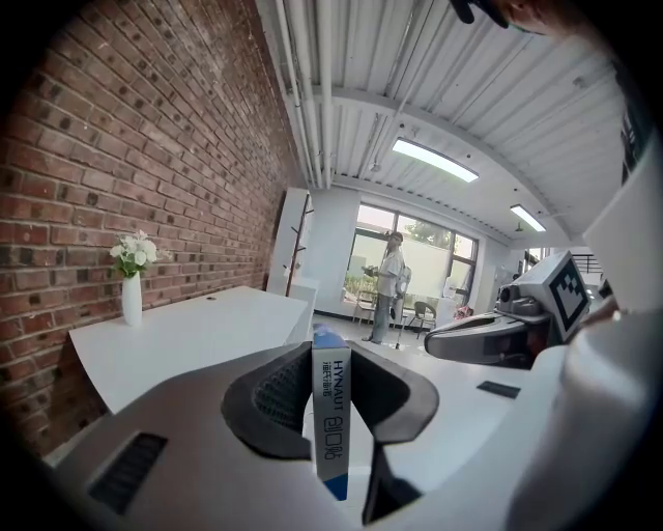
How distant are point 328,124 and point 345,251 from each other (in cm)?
211.6

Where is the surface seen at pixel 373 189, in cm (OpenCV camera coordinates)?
(90.3, -158.6, 289.8)

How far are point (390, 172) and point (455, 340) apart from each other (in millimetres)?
3070

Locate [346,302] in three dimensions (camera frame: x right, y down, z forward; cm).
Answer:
(35.5, 68.3, 304.7)

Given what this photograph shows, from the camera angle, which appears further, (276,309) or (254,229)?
(254,229)

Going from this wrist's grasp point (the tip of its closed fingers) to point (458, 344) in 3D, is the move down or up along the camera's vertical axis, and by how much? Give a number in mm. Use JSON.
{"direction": "down", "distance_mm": 23}

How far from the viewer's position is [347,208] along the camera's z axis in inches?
118.01

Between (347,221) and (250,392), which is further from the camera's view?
(347,221)

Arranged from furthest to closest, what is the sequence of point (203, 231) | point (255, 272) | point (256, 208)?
point (255, 272), point (256, 208), point (203, 231)

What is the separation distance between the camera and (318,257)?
2979 mm

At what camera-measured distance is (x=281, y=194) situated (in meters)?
1.72

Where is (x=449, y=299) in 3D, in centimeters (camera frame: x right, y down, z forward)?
(254.2, 66.1, 280.1)

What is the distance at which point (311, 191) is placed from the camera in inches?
114.82

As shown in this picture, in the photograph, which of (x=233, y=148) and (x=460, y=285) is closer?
(x=233, y=148)

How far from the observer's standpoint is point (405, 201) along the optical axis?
116.03 inches

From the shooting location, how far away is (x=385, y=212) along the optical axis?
10.663 feet

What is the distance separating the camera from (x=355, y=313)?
3025 mm

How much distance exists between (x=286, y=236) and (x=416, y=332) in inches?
124.59

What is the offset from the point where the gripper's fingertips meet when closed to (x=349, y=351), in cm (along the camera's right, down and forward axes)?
(0.4, -0.5, -2.6)

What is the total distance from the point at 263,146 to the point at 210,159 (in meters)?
0.62

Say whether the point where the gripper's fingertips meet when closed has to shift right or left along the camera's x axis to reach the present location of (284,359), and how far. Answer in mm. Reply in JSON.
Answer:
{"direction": "left", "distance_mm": 31}

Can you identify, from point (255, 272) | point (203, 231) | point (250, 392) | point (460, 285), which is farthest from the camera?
point (460, 285)

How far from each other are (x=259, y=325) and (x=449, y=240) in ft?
14.20

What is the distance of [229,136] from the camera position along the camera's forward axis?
2.153 ft

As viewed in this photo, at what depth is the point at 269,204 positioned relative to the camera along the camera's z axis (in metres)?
1.50

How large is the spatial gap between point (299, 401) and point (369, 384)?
4.4cm

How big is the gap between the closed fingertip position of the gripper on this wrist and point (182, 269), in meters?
0.90
